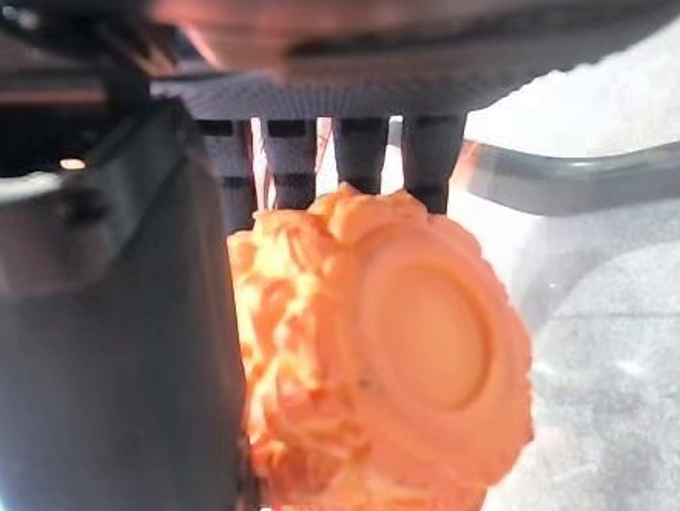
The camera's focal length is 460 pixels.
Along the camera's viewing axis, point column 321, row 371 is 7.4 centimetres out.
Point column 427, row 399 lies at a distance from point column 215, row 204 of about 5.3 centimetres.
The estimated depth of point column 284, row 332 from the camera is 7.8 centimetres.
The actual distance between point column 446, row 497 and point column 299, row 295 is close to 4.7 centimetres.
